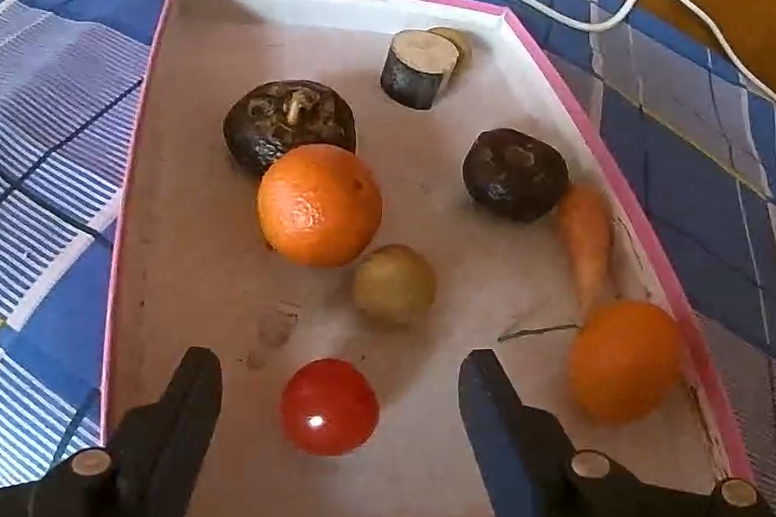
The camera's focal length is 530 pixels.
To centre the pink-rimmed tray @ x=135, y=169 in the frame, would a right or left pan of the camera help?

left

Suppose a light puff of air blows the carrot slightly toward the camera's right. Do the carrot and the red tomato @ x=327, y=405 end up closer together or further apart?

further apart

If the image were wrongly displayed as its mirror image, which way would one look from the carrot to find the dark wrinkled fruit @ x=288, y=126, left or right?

right

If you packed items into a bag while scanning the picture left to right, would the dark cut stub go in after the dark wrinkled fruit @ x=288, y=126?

yes

